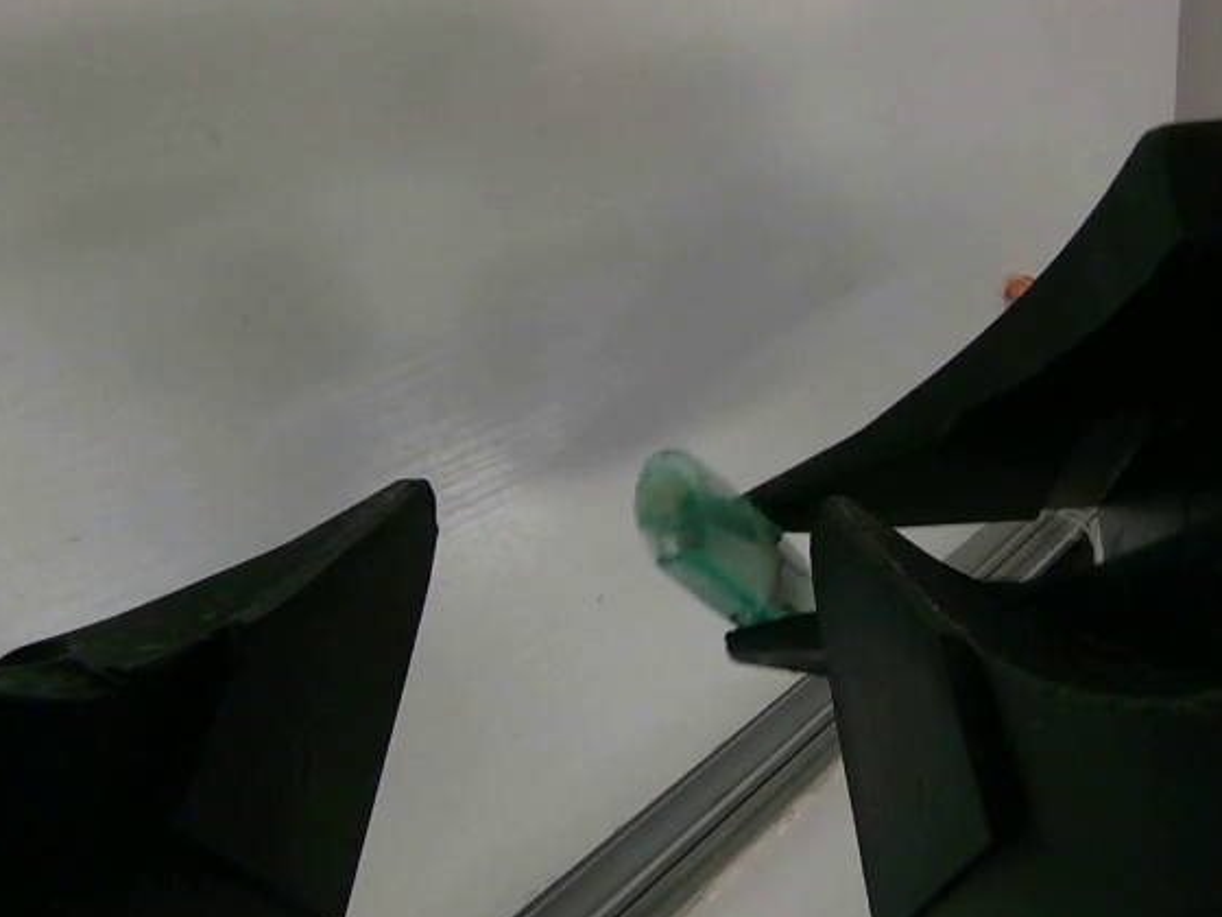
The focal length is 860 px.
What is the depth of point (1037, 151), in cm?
48.7
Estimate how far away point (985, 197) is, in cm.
46.0
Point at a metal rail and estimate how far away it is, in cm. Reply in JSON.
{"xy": [697, 819], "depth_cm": 40.0}
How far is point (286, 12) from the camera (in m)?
0.22
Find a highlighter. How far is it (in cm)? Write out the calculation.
Location: (708, 536)
Opposite edges: (684, 588), (754, 506)
Apparent span = sqrt((754 - 684)^2 + (588 - 506)^2) = 108 px
Physical span: about 2.1 cm
Depth = focal length * physical span / apparent span = 860 * 2.1 / 108 = 16.7 cm
